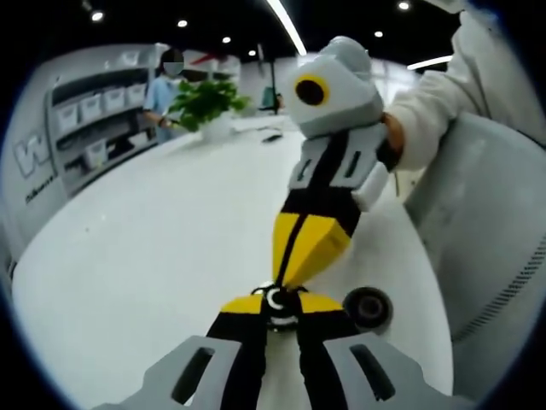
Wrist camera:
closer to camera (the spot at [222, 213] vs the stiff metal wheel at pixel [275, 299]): the stiff metal wheel at pixel [275, 299]
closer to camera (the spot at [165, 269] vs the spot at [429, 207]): the spot at [165, 269]
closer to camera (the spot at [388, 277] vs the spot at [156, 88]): the spot at [388, 277]
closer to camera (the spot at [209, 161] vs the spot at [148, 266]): the spot at [148, 266]
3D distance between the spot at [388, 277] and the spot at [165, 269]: 0.23 meters
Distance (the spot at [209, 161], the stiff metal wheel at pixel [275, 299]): 0.46 meters
